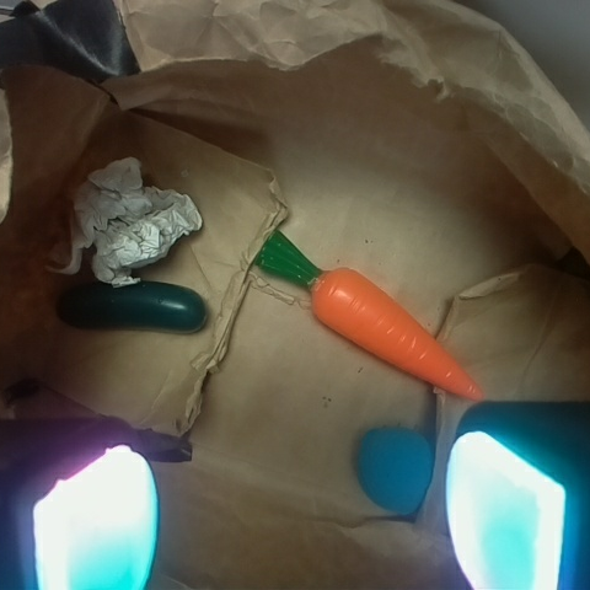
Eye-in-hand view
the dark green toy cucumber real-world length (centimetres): 6.9
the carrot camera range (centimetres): 18.2
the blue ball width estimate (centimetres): 3.5
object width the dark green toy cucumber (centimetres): 2.1
